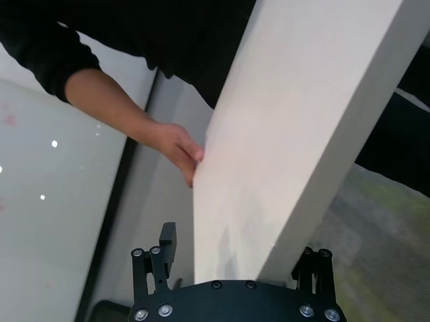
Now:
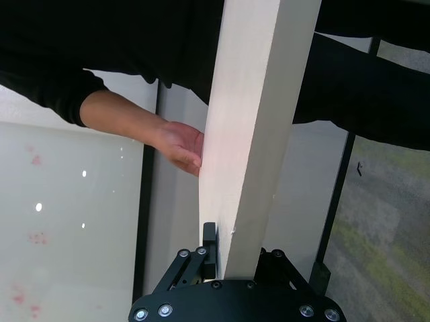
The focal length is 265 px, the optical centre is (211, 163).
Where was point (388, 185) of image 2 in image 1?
[357, 213]
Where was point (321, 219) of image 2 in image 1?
hidden
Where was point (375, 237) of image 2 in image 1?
[335, 260]
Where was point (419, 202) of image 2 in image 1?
[382, 234]
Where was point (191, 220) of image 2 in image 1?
[161, 213]
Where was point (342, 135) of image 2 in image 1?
hidden
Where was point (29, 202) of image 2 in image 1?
out of view
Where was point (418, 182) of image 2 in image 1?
[385, 215]
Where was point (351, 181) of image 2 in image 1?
hidden
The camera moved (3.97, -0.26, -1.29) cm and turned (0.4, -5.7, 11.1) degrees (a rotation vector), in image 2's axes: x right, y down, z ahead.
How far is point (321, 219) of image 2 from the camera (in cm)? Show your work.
Same point in image 1: hidden, so can't triangulate
Depth ≈ 144.1 cm
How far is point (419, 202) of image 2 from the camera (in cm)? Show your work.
Same point in image 1: (382, 234)
Lens distortion: small
Corrected for the turn = (382, 234) rotated by (-0.4, 5.7, -11.1) degrees = (434, 202)
Disparity in x = 434 - 419 = 15 px
Pixels from centre = 434 - 211 = 223 px
Depth = (focal length * move right - pixels from centre * move ahead) / disparity = (265 * 3.97 - 223 * (-1.29)) / 15 = (1052.05 - (-287.67)) / 15 = 1339.72 / 15 = 89.3 cm
